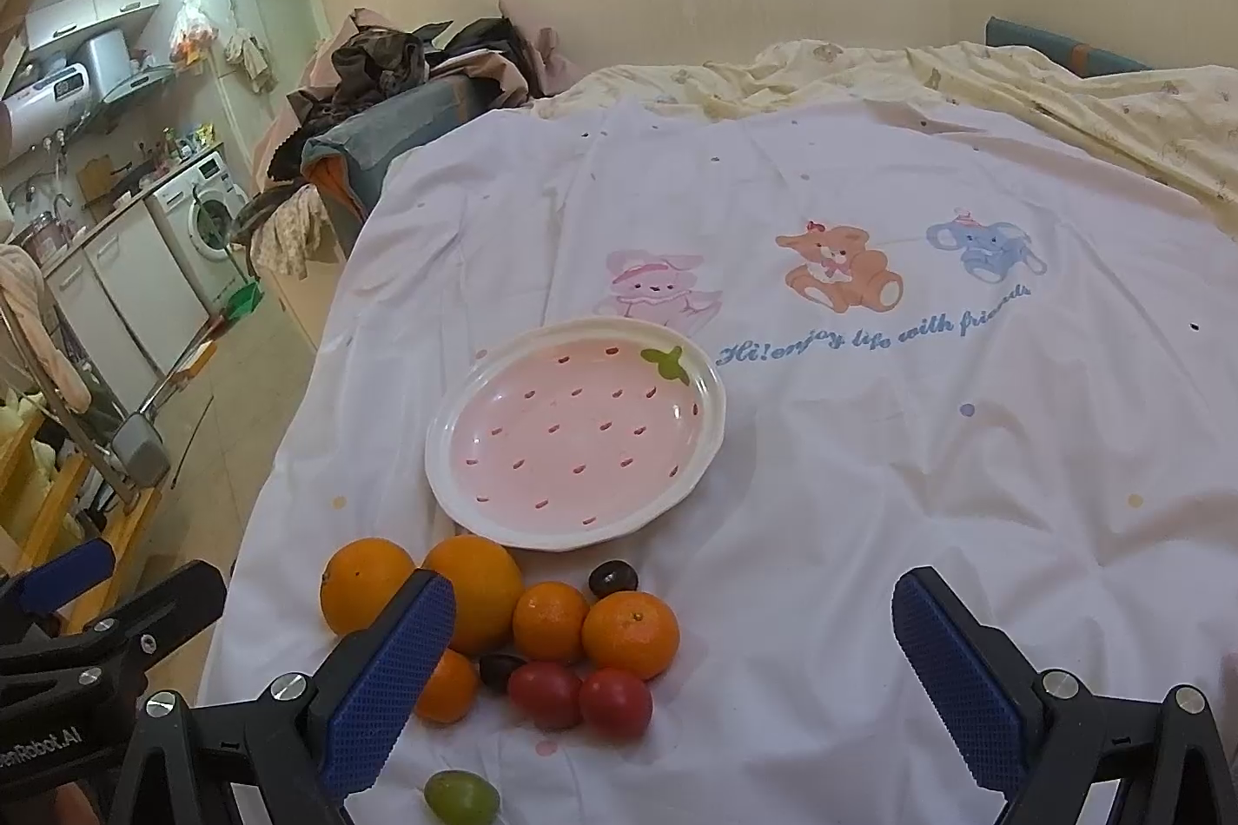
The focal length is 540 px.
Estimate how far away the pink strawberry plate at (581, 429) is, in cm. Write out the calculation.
Real span ≈ 19.6 cm
Edge pixels: (427, 469), (724, 398)
Span in the image = sqrt((724 - 427)^2 + (469 - 398)^2) = 305 px
Depth = focal length * real span / span in the image = 540 * 19.6 / 305 = 34.7 cm
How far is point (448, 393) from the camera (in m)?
0.380
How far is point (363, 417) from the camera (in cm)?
35.8
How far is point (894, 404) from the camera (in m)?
0.327
